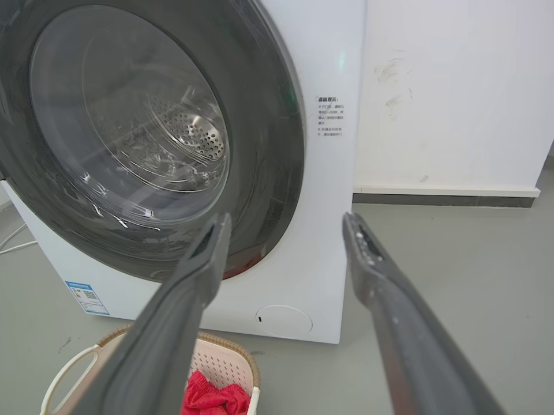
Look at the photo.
Q: The surface at (10, 279) vs the surface at (110, 62): how much deeper into the scene is the first?
A: About 47.8 centimeters.
Q: What's the camera depth reading for the surface at (68, 107)?
A: It's 43.8 centimeters away.
Q: Relative to the camera, is the surface at (384, 121) nearer than the surface at (313, 392)? (yes/no)
A: no
Q: how far is the surface at (10, 279) from the surface at (110, 62) in real life
A: About 88.1 centimeters apart.
